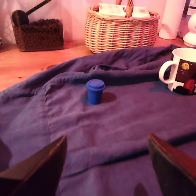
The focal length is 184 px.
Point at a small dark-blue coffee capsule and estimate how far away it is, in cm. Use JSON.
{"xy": [96, 91], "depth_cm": 33.4}
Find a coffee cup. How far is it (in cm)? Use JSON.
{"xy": [190, 70], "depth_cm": 36.8}
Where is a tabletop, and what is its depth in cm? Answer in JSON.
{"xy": [90, 134], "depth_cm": 28.3}
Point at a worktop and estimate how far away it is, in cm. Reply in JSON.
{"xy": [8, 78], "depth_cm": 43.2}
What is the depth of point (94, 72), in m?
0.383
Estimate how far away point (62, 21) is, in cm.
64.0
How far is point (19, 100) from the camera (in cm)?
34.8
